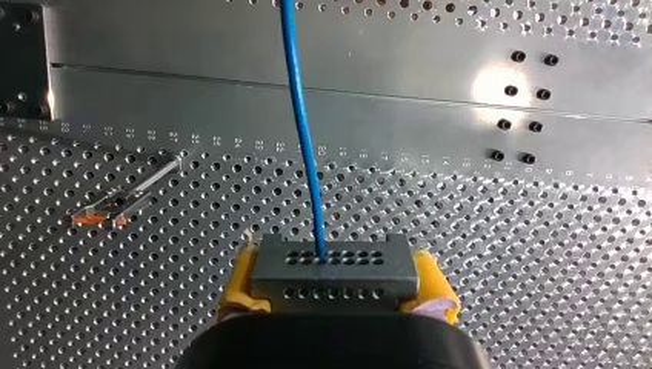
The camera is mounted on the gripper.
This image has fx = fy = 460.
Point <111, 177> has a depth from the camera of 45 centimetres.
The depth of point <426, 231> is 47 centimetres.
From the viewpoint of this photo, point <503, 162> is 45 centimetres away.
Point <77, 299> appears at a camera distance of 49 centimetres.
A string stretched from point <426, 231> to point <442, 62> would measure 16 centimetres.
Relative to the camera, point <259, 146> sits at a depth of 44 centimetres.
